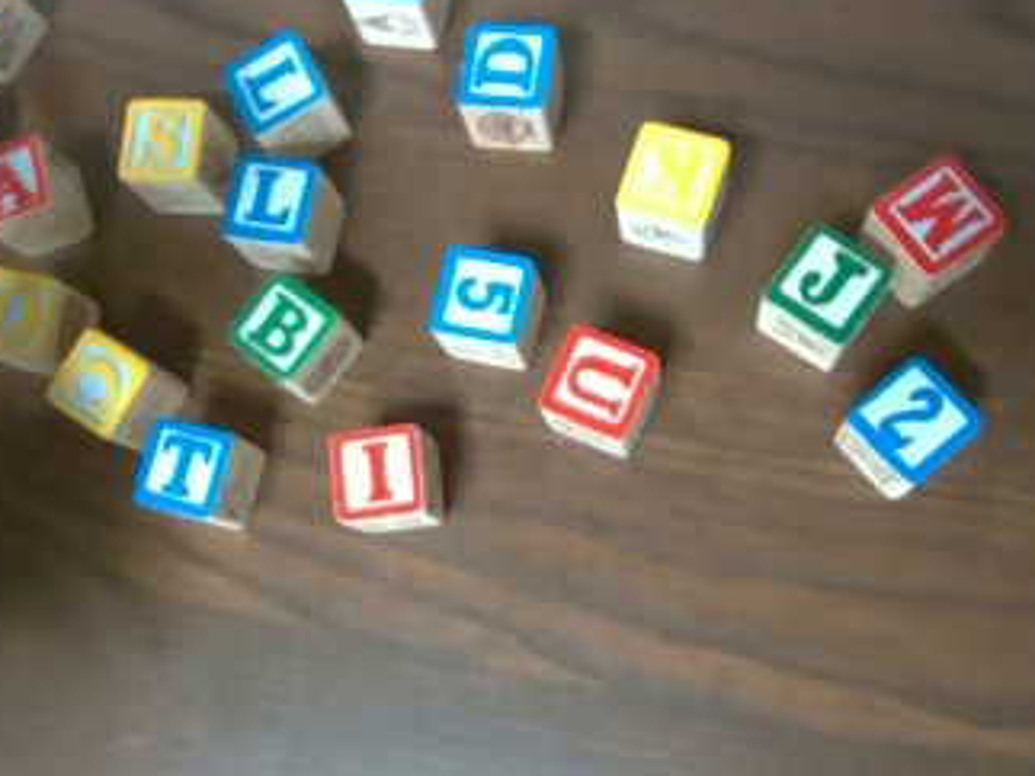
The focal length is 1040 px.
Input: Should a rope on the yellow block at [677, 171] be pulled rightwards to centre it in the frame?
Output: No.
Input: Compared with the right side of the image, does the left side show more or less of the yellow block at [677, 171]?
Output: Less.
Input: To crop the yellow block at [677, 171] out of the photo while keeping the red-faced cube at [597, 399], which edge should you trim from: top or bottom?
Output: Top.
